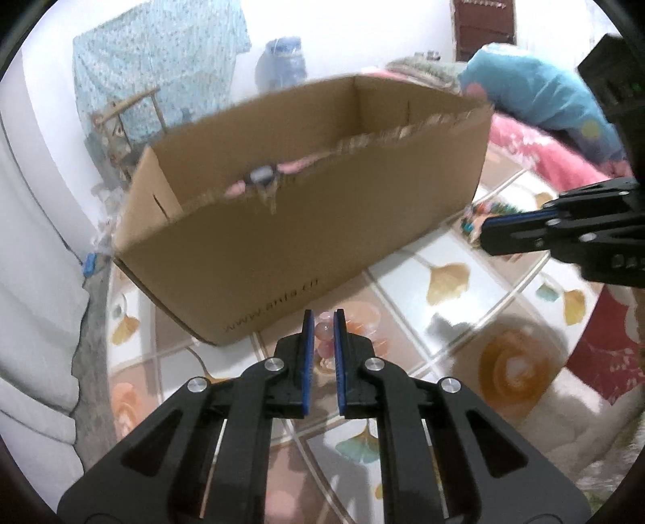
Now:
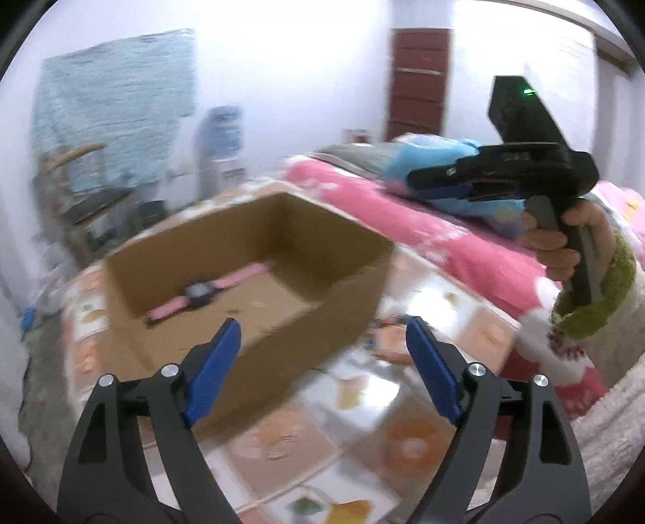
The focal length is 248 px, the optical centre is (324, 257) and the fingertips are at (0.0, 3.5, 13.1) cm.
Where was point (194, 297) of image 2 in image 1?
[256, 181]
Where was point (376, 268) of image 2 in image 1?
[473, 122]
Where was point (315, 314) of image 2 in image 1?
[402, 150]
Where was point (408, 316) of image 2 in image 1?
[506, 205]
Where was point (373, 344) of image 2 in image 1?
[471, 230]
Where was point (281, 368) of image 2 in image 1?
[359, 237]
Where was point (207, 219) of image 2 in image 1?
[269, 98]
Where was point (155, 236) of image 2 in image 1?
[206, 120]
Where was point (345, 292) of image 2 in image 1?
[437, 131]
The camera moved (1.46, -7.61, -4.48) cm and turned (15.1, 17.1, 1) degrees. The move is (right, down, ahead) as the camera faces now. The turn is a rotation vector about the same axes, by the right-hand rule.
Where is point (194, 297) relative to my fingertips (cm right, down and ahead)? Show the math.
Same point in image 1: (256, 181)
Lens distortion: too large to triangulate
Depth by eye ~ 31.4 cm
Right of the camera ~ -18.5 cm
Down from the camera ~ 5.7 cm
Offset = (right, down, depth) - fingertips = (-18.5, 5.7, 31.4) - (0.0, 3.5, 13.1) = (-18.5, 2.2, 18.3) cm
Would closing now pinch that exact spot? no
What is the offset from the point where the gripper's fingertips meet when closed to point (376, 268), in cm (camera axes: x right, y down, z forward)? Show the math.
Same point in image 1: (473, 122)
Lens distortion: too large to triangulate
Depth by eye ~ 24.2 cm
Right of the camera = (x - centre x) * depth / focal length = (376 - 324) * 24.2 / 248 = 5.1 cm
Down from the camera = (y - centre y) * depth / focal length = (268 - 257) * 24.2 / 248 = 1.1 cm
Offset = (right, down, depth) - fingertips = (5.1, 1.1, 24.2) - (0.0, 3.5, 13.1) = (5.1, -2.4, 11.1) cm
Would closing now pinch that exact spot? no
